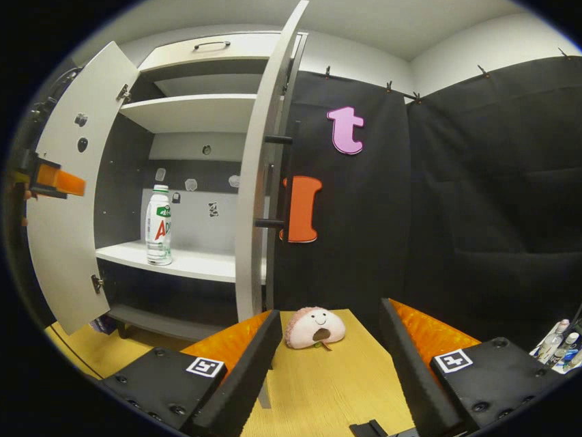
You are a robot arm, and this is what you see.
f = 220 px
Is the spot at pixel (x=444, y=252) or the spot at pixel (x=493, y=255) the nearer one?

The spot at pixel (x=493, y=255).

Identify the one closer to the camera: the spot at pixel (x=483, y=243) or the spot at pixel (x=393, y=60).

The spot at pixel (x=483, y=243).

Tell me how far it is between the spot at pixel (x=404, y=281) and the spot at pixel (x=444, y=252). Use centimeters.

Roughly 31 cm.

